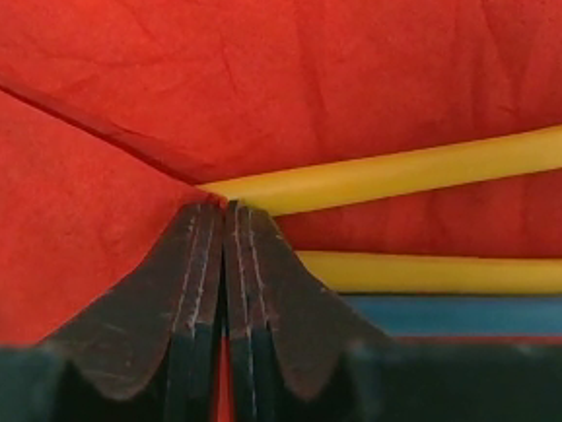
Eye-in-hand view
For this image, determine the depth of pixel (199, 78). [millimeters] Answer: 150 mm
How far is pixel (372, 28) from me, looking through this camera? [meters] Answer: 0.145 m
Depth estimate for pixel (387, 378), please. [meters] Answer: 0.038 m
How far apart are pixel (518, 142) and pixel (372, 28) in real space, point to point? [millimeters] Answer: 34 mm
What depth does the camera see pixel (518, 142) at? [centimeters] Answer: 14.5 cm
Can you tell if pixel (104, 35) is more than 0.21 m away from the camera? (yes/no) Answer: no
